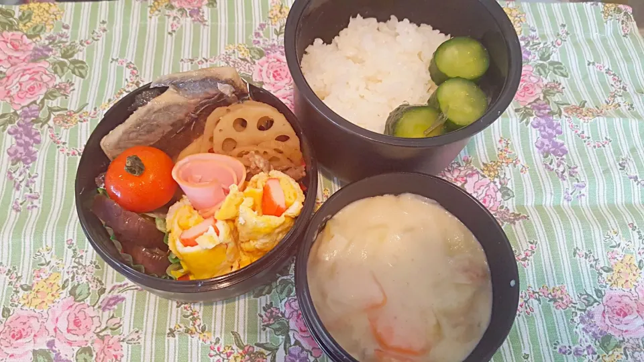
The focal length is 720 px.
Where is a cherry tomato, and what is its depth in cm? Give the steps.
Pixel: (141, 179)
Edge pixels: (105, 184), (172, 174)
Span in the image = √((172 − 105)² + (184 − 174)²) = 68 px
True span ≈ 3.1 cm
Distance = focal length × true span / span in the image = 720 × 3.1 / 68 = 32.8 cm
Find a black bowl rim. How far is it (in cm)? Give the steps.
Pixel: (224, 278)
Edge pixels: (97, 252), (314, 202)
Span in the image = √((314 − 97)² + (252 − 202)²) = 223 px
True span ≈ 10.1 cm
Distance = focal length × true span / span in the image = 720 × 10.1 / 223 = 32.6 cm
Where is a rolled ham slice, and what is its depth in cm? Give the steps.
Pixel: (208, 179)
Edge pixels: (178, 183), (245, 173)
Span in the image = √((245 − 178)² + (183 − 173)²) = 68 px
True span ≈ 3.2 cm
Distance = focal length × true span / span in the image = 720 × 3.2 / 68 = 33.9 cm
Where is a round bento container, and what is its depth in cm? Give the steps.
Pixel: (188, 287)
Edge pixels: (76, 188), (299, 243)
Span in the image = √((299 − 76)² + (243 − 188)²) = 230 px
True span ≈ 10.6 cm
Distance = focal length × true span / span in the image = 720 × 10.6 / 230 = 33.2 cm
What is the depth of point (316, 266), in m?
0.334
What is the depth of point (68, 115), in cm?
40.3
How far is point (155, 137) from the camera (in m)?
0.352
